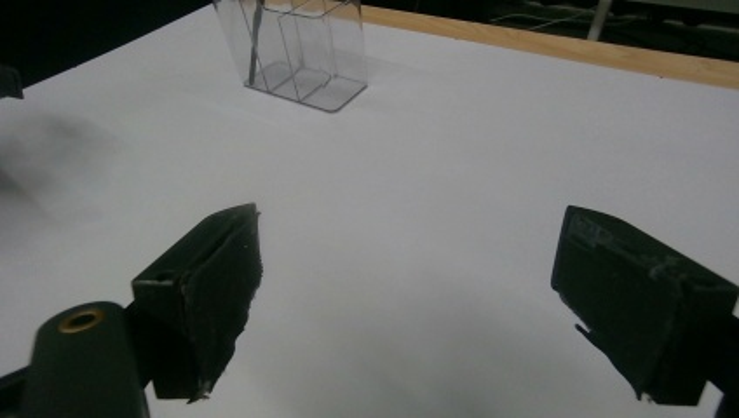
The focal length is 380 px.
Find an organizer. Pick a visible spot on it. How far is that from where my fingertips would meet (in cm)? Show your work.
Where the fingertips would meet: pixel (398, 238), depth: about 11.2 cm
Organizer: pixel (297, 39), depth: about 30.7 cm
Ahead = object depth - fingertip depth = 30.7 - 11.2 = 19.5 cm
Right of the fingertips: about -6.7 cm
Down from the fingertips: about -14.8 cm
Straight-line distance = sqrt(ahead^2 + right^2 + down^2) = sqrt(19.5^2 + (-6.7)^2 + (-14.8)^2) = 25.4 cm
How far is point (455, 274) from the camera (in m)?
0.223
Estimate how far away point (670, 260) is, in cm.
6.5
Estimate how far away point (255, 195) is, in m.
0.284
